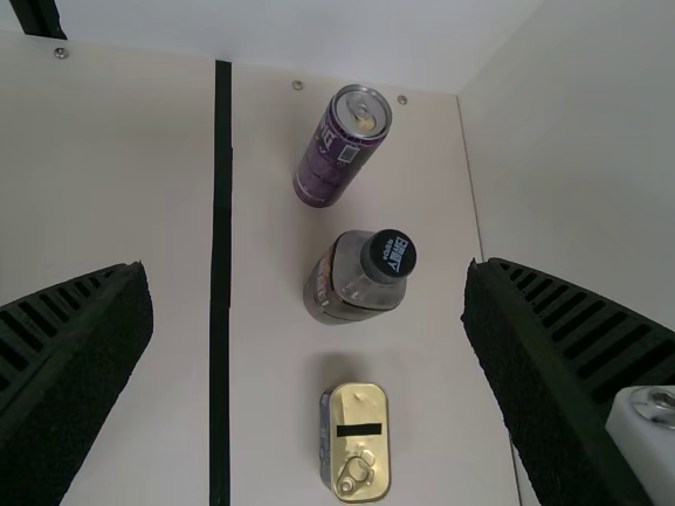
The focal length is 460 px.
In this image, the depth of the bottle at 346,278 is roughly 366 mm.
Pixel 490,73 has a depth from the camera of 564 mm.
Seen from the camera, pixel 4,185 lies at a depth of 430 mm.
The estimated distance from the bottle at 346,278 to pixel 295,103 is 278 mm.
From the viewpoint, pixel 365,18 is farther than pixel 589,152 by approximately 67 mm.
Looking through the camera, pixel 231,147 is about 508 mm away.
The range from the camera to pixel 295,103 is 550 mm.
